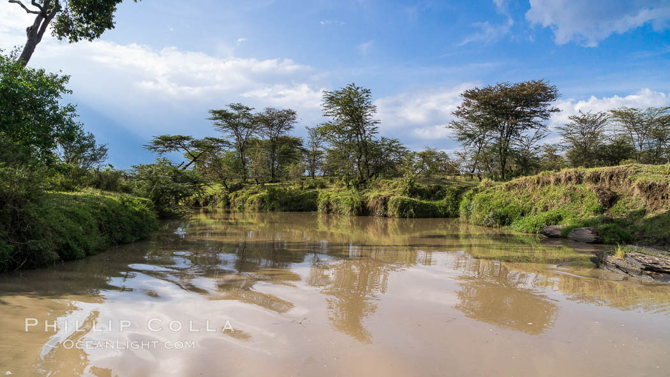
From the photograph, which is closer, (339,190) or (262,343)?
(262,343)

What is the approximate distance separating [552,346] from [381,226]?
1206cm

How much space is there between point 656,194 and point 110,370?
587 inches

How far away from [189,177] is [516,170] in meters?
20.7

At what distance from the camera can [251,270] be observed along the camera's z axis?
19.9ft

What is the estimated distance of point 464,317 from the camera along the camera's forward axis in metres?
3.89

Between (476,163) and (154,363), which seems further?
(476,163)

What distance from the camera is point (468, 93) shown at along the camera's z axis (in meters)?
22.8

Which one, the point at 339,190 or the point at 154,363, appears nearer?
the point at 154,363

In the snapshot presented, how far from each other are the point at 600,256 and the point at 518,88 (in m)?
17.6

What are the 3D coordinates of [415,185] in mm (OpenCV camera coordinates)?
(5103, -161, 20469)

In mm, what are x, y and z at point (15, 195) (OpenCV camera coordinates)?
(-5290, 116, 5363)

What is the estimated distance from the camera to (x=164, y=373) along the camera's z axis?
2566 millimetres

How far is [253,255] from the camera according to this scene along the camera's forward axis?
7633mm

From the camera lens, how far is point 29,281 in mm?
4734

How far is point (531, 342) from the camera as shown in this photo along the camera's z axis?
3.22 meters

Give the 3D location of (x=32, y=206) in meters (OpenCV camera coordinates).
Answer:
(-5.25, 0.32, 5.61)

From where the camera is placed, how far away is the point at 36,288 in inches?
174

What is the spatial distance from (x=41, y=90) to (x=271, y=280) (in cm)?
798

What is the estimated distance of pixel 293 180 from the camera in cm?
3147

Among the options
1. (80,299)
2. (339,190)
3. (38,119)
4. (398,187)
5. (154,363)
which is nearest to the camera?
(154,363)

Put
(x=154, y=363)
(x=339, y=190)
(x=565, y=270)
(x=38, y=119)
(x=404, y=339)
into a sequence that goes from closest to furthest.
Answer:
(x=154, y=363), (x=404, y=339), (x=565, y=270), (x=38, y=119), (x=339, y=190)

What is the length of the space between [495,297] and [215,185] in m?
30.1
